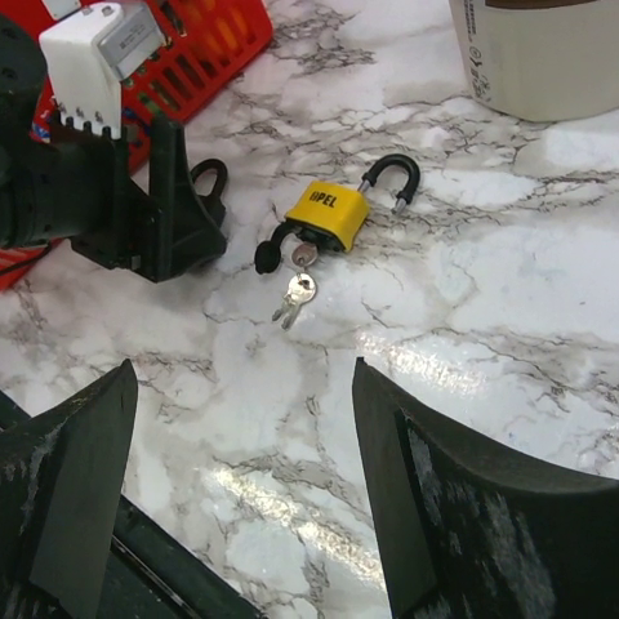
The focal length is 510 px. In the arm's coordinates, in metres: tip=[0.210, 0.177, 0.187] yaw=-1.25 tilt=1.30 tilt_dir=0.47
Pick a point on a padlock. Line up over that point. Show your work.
Padlock: at (328, 218)
Where the gripper would land: (398, 447)
Offset right in the image ≈ -0.021 m
Offset up in the image ≈ 0.141 m
Image right, in the arm's axes = (cos(yaw), sin(yaw)) = (cos(-1.25), sin(-1.25)) = (0.315, -0.949)
Image up, in the arm's axes = (-sin(yaw), cos(yaw)) = (0.949, 0.315)
Move = offset right × image right + offset up × image up = -0.021 × (0.315, -0.949) + 0.141 × (0.949, 0.315) = (0.127, 0.064) m
Goal = tip + move = (0.210, 0.177) + (0.127, 0.064) = (0.337, 0.241) m
Length of the move = √(0.127² + 0.064²) = 0.142 m
Already lined up (within 0.02 m)? 0.142 ≥ 0.02, so no
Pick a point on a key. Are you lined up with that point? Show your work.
Key: at (302, 290)
Where the gripper would land: (398, 447)
Offset right in the image ≈ -0.054 m
Offset up in the image ≈ 0.110 m
Image right, in the arm's axes = (cos(yaw), sin(yaw)) = (cos(-1.25), sin(-1.25)) = (0.315, -0.949)
Image up, in the arm's axes = (-sin(yaw), cos(yaw)) = (0.949, 0.315)
Move = offset right × image right + offset up × image up = -0.054 × (0.315, -0.949) + 0.110 × (0.949, 0.315) = (0.087, 0.086) m
Goal = tip + move = (0.210, 0.177) + (0.087, 0.086) = (0.297, 0.263) m
Length of the move = √(0.087² + 0.086²) = 0.122 m
Lined up (within 0.02 m)? 0.122 ≥ 0.02, so no
